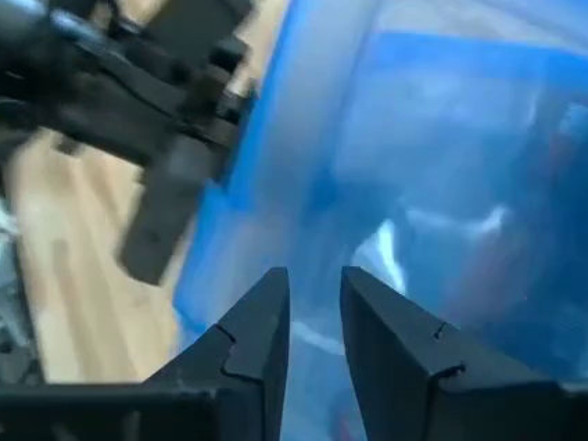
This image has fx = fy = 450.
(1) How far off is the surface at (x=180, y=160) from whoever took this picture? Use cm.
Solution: 16.1
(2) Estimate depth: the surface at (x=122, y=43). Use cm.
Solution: 19.6
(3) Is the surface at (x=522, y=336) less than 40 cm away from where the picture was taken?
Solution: yes
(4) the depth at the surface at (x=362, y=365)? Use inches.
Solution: 3.5
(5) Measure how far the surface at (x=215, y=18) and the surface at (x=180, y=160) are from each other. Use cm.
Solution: 7.6
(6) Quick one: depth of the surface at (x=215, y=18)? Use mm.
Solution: 197
